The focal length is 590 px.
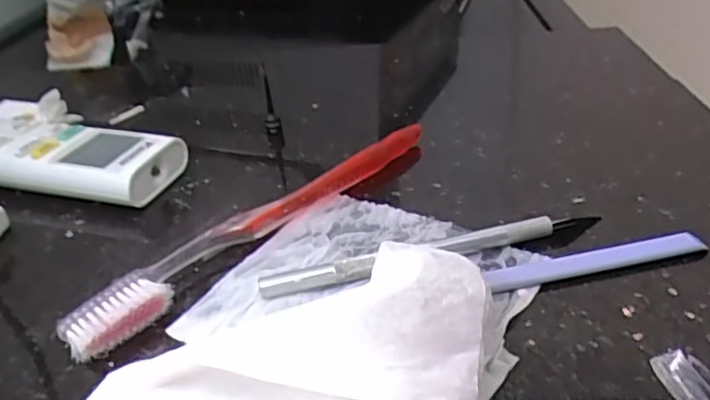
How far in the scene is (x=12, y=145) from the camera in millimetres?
303

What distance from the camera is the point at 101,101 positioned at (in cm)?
55.0

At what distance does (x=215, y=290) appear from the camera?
0.224 m

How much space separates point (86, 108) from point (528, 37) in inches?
25.95

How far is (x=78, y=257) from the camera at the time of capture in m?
0.256

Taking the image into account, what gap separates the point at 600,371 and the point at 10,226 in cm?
25.9

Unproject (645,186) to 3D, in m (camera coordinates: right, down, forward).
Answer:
(0.128, -0.006, 0.260)

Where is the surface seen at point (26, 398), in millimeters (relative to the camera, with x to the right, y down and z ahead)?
(-106, 64, 191)

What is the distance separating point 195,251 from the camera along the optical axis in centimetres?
24.0

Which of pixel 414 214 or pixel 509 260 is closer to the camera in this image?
pixel 509 260

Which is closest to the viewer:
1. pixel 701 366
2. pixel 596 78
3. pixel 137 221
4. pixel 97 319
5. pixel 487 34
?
pixel 701 366

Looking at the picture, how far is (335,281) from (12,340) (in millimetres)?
119

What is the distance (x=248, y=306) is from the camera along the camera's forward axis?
0.715ft

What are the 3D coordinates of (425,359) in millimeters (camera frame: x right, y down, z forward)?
(20, 45, 168)

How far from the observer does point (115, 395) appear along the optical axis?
0.537ft

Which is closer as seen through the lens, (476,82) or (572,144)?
(572,144)

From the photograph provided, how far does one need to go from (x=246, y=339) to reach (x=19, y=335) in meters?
0.104

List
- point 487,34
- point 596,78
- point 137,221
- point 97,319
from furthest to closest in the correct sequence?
point 487,34 > point 596,78 > point 137,221 > point 97,319

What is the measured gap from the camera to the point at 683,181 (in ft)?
0.858

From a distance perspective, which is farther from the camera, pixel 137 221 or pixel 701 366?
pixel 137 221

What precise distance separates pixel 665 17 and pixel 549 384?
4.424ft

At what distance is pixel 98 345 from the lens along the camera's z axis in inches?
7.92

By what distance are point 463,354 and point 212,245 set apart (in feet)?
0.390
